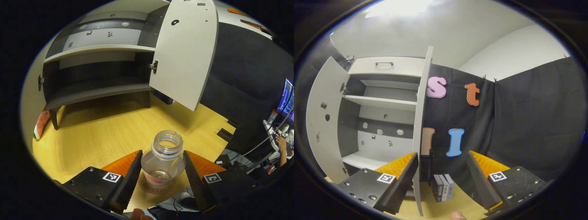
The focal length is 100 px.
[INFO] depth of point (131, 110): 46.7 centimetres
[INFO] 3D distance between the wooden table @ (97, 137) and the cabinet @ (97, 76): 38.8 centimetres
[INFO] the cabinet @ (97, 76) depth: 48.7 centimetres
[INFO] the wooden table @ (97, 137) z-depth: 30.6 centimetres
